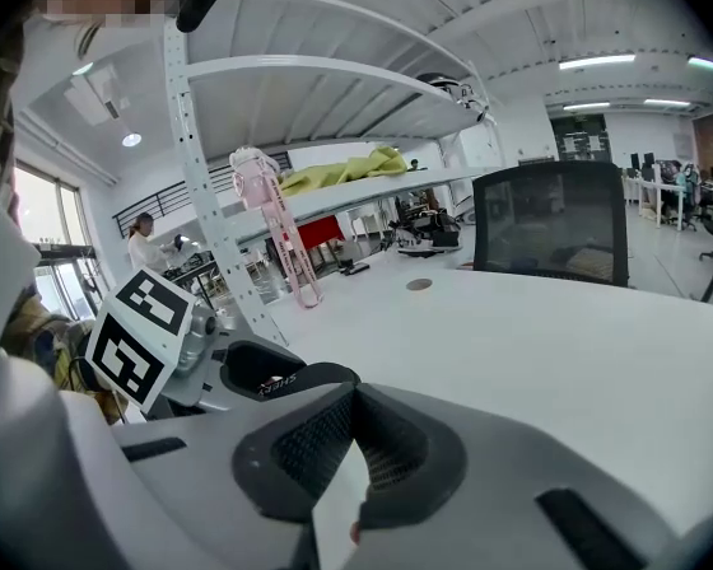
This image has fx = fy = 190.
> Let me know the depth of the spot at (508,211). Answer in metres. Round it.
about 0.50 m
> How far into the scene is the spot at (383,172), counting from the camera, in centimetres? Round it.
about 54 cm
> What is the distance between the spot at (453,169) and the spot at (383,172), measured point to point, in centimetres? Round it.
about 45 cm
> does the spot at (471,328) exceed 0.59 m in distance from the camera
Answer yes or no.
no
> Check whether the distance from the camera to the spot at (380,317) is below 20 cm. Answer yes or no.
no
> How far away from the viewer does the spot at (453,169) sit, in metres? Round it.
about 0.74 m
